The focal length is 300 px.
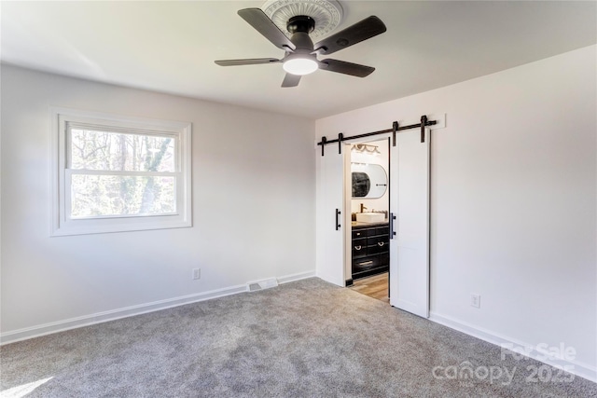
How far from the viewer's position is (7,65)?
8.61ft

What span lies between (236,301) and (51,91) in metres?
2.90

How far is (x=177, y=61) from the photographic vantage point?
8.32 ft

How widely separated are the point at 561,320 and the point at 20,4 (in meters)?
4.33

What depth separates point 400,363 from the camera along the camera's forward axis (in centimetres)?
237

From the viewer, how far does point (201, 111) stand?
3.64m

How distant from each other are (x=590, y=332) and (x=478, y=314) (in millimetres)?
780

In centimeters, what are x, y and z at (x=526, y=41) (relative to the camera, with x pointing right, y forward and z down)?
(165, 213, -114)

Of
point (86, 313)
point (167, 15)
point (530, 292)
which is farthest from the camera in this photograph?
point (86, 313)

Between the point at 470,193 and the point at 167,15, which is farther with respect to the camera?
the point at 470,193

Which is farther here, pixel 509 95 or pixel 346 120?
pixel 346 120

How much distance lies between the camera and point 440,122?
310 cm

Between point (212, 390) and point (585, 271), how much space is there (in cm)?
288

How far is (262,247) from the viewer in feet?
13.7

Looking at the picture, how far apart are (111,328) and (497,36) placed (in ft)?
13.6

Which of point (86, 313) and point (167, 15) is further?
point (86, 313)

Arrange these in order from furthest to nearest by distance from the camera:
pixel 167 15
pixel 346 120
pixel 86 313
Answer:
1. pixel 346 120
2. pixel 86 313
3. pixel 167 15

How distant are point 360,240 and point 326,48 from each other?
333 cm

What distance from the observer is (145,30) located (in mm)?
2039

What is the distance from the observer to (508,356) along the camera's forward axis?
2465 mm

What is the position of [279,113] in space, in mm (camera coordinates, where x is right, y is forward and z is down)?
(-275, 4246, -1233)

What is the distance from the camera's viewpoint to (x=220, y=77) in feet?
9.44

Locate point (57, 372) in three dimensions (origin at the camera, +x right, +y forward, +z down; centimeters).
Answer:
(-183, 224, 132)
